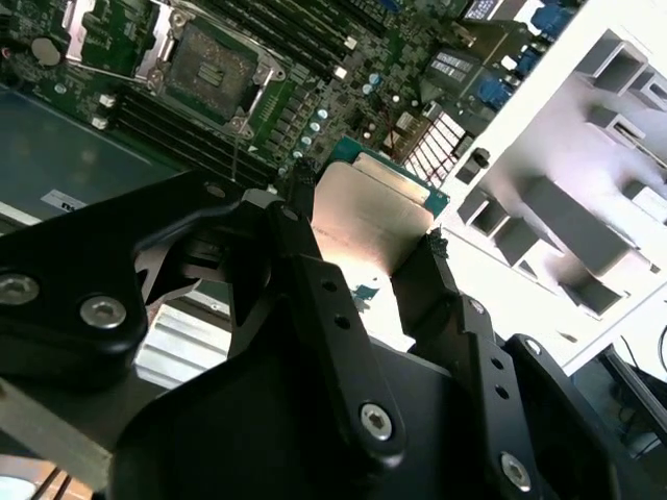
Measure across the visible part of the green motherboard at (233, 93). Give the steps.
Actual size ≈ 32.0 cm
Endpoints: (24, 93), (419, 93)
Size in pixels = 419 - 24 = 395 px
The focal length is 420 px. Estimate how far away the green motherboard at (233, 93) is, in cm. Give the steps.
Depth = focal length · actual size / size in pixels = 420 · 32.0 / 395 = 34.0 cm
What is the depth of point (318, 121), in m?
0.346
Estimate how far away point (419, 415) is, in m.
0.075
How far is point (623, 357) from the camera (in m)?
1.415
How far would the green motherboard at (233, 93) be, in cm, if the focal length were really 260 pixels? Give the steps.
Depth = focal length · actual size / size in pixels = 260 · 32.0 / 395 = 21.1 cm
